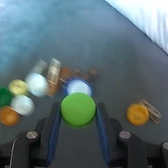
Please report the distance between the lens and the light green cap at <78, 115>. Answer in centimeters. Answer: Looks like 11.1 centimeters.
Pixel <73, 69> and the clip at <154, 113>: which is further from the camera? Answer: Pixel <73, 69> is the more distant one.
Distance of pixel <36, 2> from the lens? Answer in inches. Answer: Maybe 19.8 inches.
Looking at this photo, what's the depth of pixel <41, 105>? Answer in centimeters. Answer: Its depth is about 22.5 centimeters.
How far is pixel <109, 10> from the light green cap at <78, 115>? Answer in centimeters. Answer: My estimate is 38.6 centimeters.
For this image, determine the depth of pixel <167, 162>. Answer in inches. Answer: Approximately 2.2 inches.
